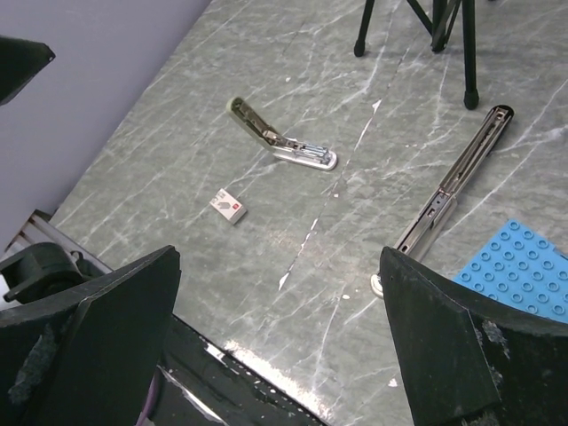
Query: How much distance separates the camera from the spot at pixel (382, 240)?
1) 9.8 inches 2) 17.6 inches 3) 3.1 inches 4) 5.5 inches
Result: 2
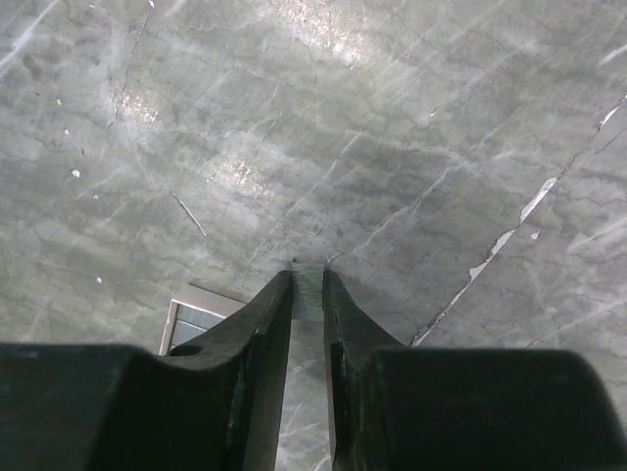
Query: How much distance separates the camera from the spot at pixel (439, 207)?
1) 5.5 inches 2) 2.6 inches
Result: 1
